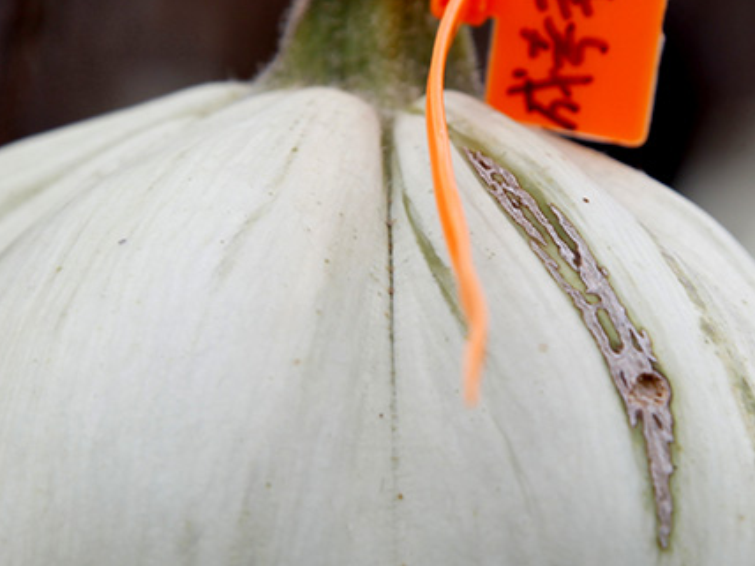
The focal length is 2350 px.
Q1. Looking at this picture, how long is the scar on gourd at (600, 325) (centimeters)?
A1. roughly 3.9 centimeters

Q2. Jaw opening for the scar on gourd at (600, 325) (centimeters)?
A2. roughly 0.4 centimeters

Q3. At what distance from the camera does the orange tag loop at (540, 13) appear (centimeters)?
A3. roughly 22.5 centimeters

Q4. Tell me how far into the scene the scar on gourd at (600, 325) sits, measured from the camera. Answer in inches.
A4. roughly 8.0 inches

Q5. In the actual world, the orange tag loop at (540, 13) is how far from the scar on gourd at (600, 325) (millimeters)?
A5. roughly 36 millimeters

